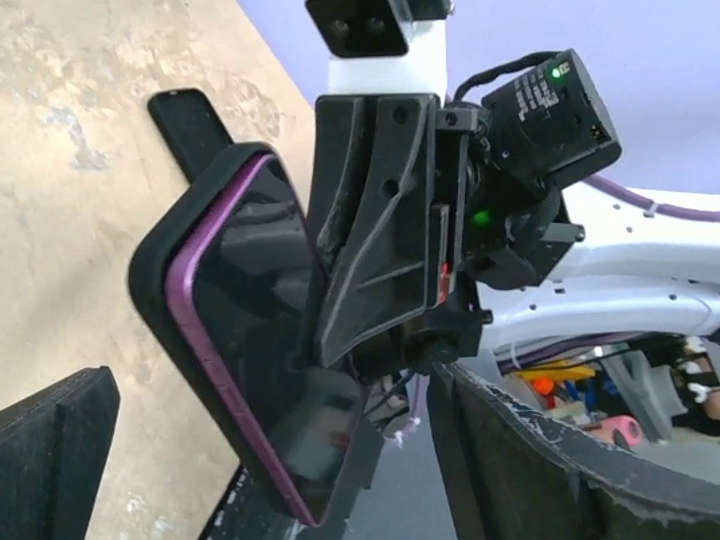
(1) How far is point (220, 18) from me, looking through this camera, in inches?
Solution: Around 25.2 in.
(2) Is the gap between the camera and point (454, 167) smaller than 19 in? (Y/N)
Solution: Y.
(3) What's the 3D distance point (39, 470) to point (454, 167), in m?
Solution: Roughly 0.219 m in a straight line.
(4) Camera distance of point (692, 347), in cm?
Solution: Roughly 132.3 cm.
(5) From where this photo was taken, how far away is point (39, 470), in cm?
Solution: Roughly 9.8 cm from the viewpoint.
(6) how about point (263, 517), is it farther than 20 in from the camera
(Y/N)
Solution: N.
